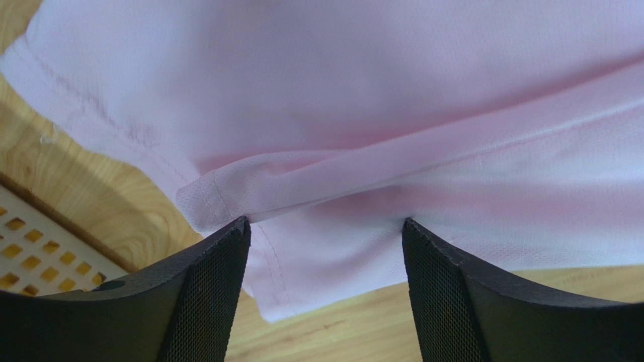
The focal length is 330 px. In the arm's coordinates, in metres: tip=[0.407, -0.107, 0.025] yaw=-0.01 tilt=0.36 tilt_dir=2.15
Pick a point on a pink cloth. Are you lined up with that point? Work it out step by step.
Pink cloth: pixel (329, 117)
Spot straight below the gripper: (327, 218)
Error right in the image: about 0.000 m
Error up in the image: about 0.049 m
Image right, in the arm's axes = (cos(yaw), sin(yaw)) = (cos(-0.01), sin(-0.01)) = (1.000, -0.010)
Image up, in the arm's axes = (-sin(yaw), cos(yaw)) = (0.010, 1.000)
Move = error right * image right + error up * image up = 0.000 * (1.000, -0.010) + 0.049 * (0.010, 1.000) = (0.000, 0.049) m
New position = tip + move = (0.407, -0.107) + (0.000, 0.049) = (0.407, -0.058) m
Length of the move = sqrt(0.000^2 + 0.049^2) = 0.049 m
Lined up (within 0.02 m)? 0.049 >= 0.02, so no
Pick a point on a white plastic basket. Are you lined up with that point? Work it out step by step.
White plastic basket: pixel (50, 264)
Spot straight below the gripper: (327, 218)
Error right in the image: about -0.153 m
Error up in the image: about -0.039 m
Image right, in the arm's axes = (cos(yaw), sin(yaw)) = (cos(-0.01), sin(-0.01)) = (1.000, -0.010)
Image up, in the arm's axes = (-sin(yaw), cos(yaw)) = (0.010, 1.000)
Move = error right * image right + error up * image up = -0.153 * (1.000, -0.010) + (-0.039) * (0.010, 1.000) = (-0.153, -0.037) m
New position = tip + move = (0.407, -0.107) + (-0.153, -0.037) = (0.254, -0.144) m
Length of the move = sqrt((-0.153)^2 + (-0.037)^2) = 0.157 m
Lined up (within 0.02 m)? 0.157 >= 0.02, so no
